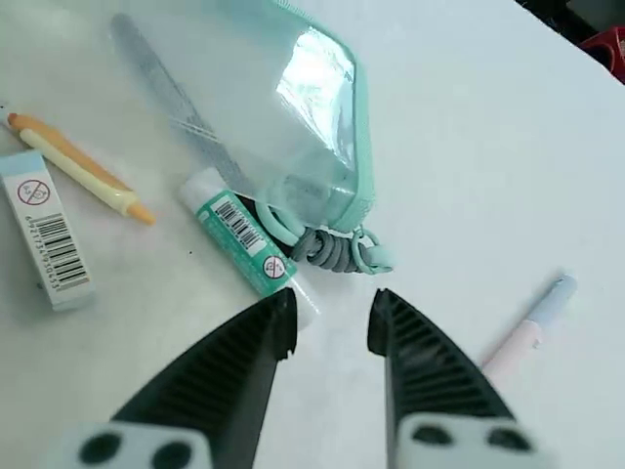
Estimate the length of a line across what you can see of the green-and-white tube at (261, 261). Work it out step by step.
Physical span ≈ 8.4 cm
Opposite edges: (191, 177), (311, 320)
Span in the image = √((311 − 191)² + (320 − 177)²) = 187 px
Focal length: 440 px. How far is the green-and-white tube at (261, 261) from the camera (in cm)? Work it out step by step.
Distance = focal length × physical span / span in the image = 440 × 8.4 / 187 = 19.8 cm
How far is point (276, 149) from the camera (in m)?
0.235
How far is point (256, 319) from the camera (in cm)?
11.7
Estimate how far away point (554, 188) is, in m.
0.334
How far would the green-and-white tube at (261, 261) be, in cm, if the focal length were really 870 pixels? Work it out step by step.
Distance = focal length × physical span / span in the image = 870 × 8.4 / 187 = 39.1 cm
